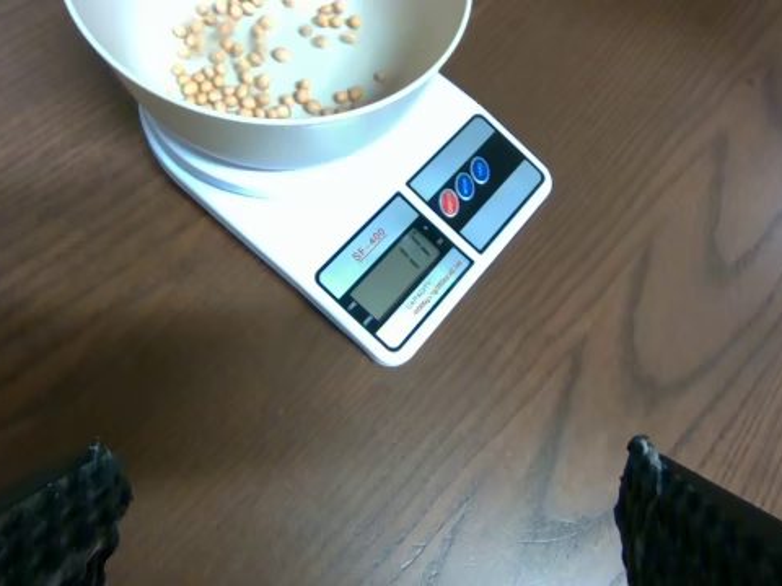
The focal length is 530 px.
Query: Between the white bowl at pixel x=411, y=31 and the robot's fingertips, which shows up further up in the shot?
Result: the white bowl at pixel x=411, y=31
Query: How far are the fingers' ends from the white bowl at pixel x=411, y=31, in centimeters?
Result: 23.5 centimetres
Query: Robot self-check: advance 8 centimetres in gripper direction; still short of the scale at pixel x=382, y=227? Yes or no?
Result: yes
